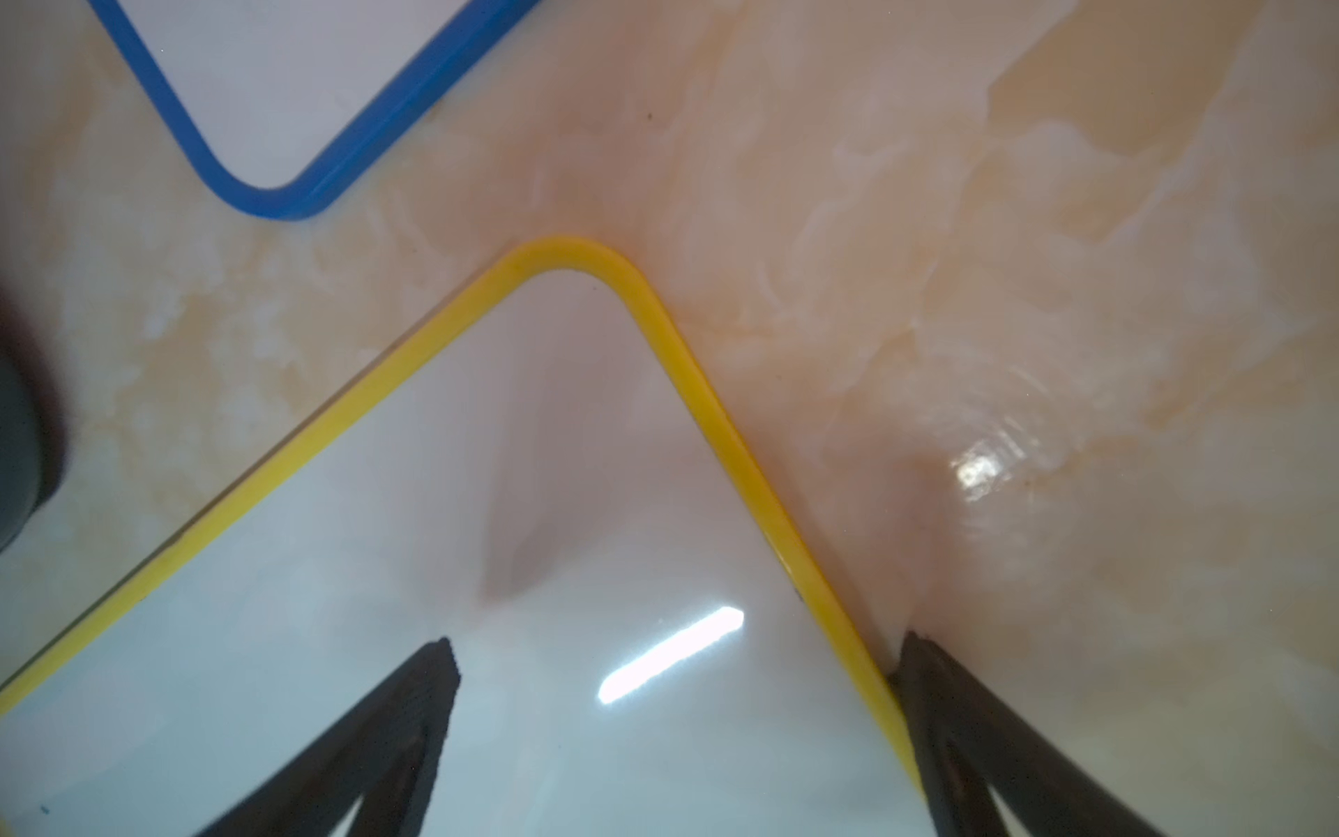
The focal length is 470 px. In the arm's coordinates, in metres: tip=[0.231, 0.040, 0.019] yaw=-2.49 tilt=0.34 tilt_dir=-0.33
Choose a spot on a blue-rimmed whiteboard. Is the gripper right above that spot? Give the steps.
Blue-rimmed whiteboard: at (286, 88)
Spot straight below the gripper: (681, 635)
Gap right in the picture ≈ -0.083 m
Gap up in the picture ≈ 0.111 m
Picture right, in the arm's axes = (cos(yaw), sin(yaw)) = (cos(-2.49), sin(-2.49)) = (-0.795, -0.606)
Picture up, in the arm's axes = (-sin(yaw), cos(yaw)) = (0.606, -0.795)
Move = gap right · picture right + gap up · picture up = -0.083 · (-0.795, -0.606) + 0.111 · (0.606, -0.795) = (0.133, -0.038) m
New position = tip + move = (0.231, 0.040) + (0.133, -0.038) = (0.364, 0.002) m
Length of the move = √(0.133² + (-0.038)²) = 0.138 m
Lined up (within 0.02 m)? 0.138 ≥ 0.02, so no
